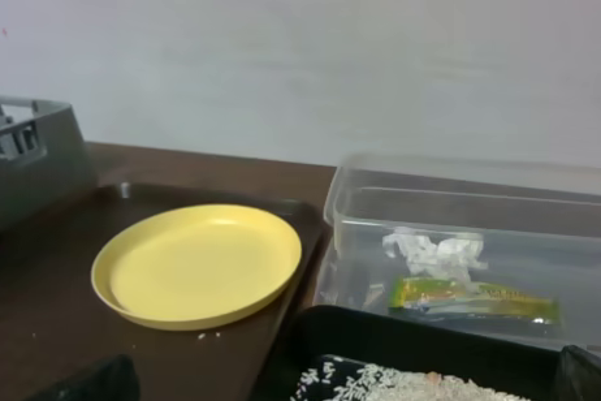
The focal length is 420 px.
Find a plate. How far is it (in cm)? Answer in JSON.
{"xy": [198, 266], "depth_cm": 40.0}
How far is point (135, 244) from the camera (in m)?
0.417
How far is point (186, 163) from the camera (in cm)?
61.9
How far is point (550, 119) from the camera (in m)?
0.520
